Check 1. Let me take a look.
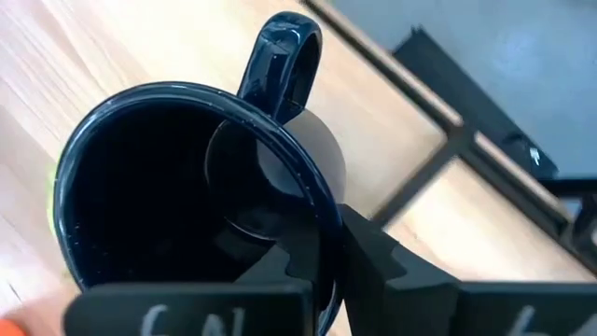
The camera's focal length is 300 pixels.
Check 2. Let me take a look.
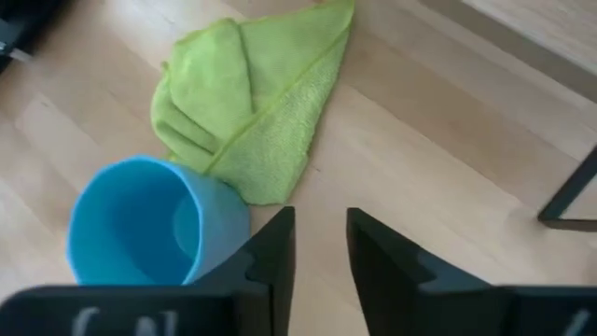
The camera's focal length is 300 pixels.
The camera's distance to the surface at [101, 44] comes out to 318 millimeters.
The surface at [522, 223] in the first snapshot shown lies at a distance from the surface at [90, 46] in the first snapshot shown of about 442 millimeters.
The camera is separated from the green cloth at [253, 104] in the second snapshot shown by 254 millimeters.
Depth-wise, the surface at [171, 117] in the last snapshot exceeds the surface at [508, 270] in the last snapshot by 51 millimeters.
